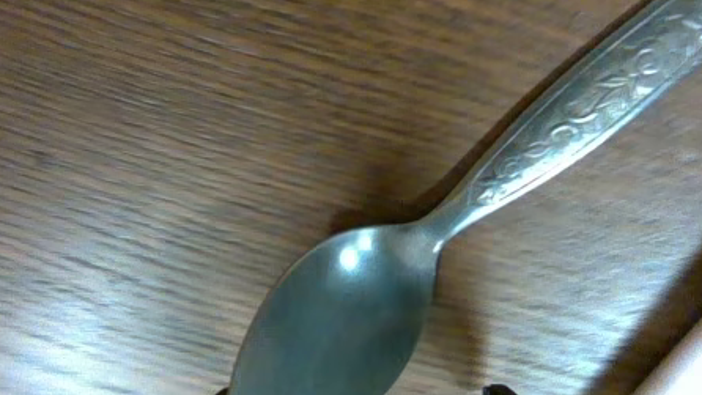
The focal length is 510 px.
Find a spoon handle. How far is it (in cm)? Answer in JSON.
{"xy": [666, 40], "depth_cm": 7.3}
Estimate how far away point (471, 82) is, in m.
0.078
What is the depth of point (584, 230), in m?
0.086
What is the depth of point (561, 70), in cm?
7.6
